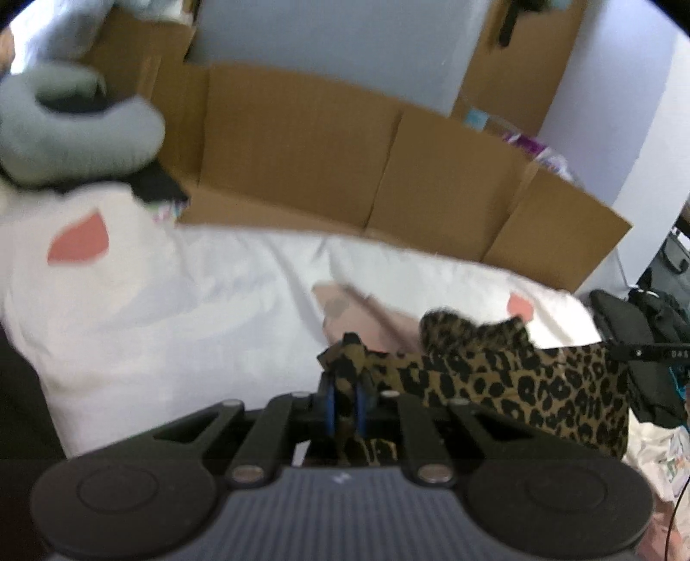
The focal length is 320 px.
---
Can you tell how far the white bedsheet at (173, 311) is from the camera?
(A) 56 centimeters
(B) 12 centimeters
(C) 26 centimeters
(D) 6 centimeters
C
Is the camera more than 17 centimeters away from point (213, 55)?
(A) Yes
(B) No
A
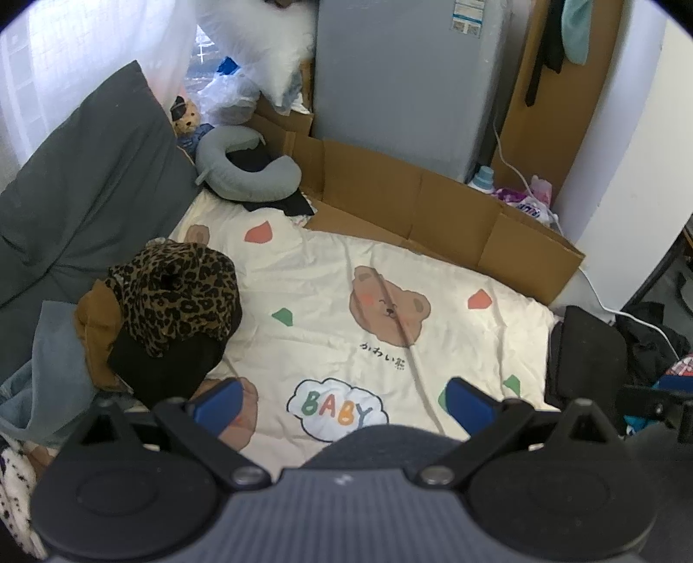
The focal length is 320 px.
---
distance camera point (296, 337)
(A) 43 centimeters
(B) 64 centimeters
B
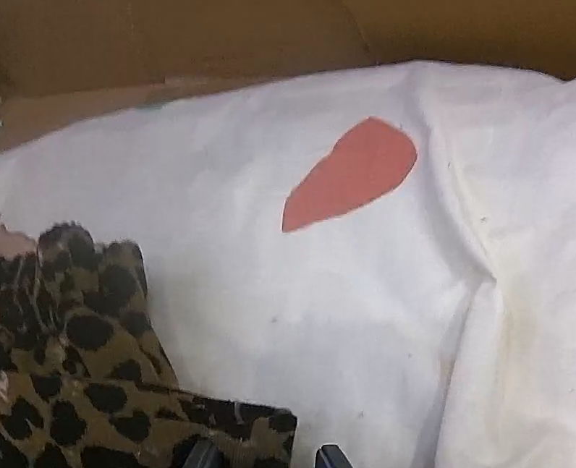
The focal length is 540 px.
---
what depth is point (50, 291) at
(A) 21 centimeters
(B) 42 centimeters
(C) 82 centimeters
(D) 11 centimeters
A
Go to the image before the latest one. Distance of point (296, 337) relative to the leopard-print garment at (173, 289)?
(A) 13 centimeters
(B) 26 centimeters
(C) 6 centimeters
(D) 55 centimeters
B
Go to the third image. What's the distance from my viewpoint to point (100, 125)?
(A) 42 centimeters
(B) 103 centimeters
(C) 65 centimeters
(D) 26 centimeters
A
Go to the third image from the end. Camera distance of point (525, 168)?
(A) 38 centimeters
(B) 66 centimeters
A
